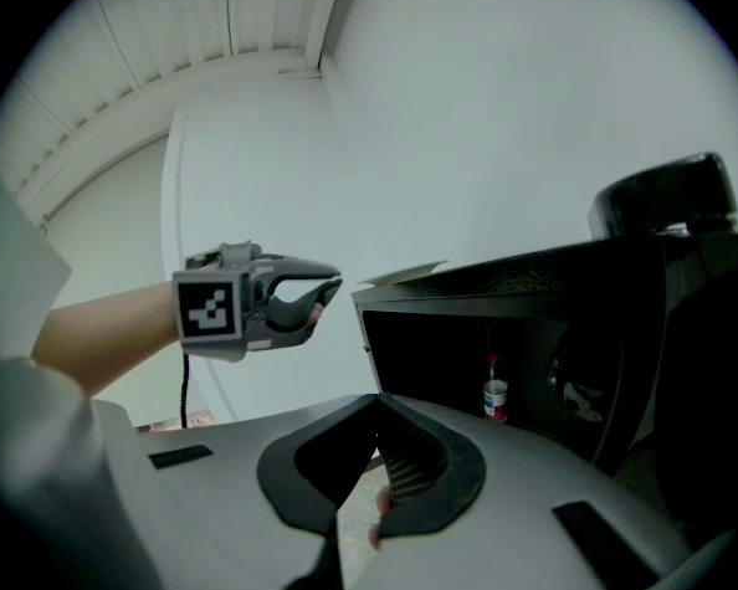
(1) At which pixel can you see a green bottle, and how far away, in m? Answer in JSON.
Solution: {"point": null, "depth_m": null}
